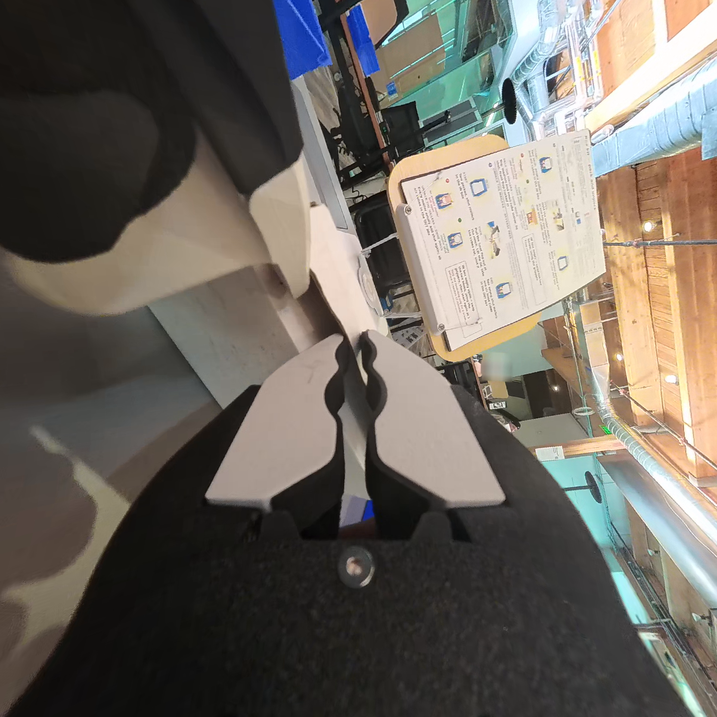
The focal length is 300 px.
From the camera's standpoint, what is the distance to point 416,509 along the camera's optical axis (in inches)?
2.62

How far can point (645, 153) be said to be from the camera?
247.5 cm

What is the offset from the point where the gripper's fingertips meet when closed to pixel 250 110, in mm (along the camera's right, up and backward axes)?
(-17, 31, 94)

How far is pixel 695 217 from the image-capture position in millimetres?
3042

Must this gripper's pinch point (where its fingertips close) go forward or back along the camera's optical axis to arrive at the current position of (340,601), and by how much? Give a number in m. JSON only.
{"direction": "back", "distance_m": 0.098}

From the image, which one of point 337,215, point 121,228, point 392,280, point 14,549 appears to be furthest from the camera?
point 392,280

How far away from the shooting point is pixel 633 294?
14.665ft

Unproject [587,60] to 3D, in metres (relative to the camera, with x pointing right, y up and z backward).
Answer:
(2.873, 3.735, -3.773)

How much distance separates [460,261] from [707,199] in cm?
433.3

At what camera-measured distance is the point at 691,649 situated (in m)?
4.69

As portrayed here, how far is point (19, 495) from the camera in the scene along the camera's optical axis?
109 mm

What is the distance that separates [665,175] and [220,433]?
15.587 ft

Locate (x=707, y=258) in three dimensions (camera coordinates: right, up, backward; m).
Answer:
(3.636, 1.037, -3.134)

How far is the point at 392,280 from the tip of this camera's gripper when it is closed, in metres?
1.85

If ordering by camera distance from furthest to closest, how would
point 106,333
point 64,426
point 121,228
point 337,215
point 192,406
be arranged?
point 337,215 → point 192,406 → point 106,333 → point 64,426 → point 121,228

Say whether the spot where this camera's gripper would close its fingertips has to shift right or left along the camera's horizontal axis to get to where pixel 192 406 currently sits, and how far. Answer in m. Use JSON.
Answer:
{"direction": "left", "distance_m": 0.100}

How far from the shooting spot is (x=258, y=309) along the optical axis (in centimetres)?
12.5

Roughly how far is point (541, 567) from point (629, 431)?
637.6cm

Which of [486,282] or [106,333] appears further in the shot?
[486,282]

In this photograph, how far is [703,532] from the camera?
3.48 meters

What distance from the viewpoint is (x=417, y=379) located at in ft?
0.32

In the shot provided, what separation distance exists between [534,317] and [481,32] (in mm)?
7038

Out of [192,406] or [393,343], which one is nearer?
[393,343]

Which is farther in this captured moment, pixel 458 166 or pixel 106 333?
pixel 458 166

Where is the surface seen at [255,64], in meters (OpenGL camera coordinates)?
(-0.015, 0.042, -0.043)

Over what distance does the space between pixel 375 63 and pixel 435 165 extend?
2.39m
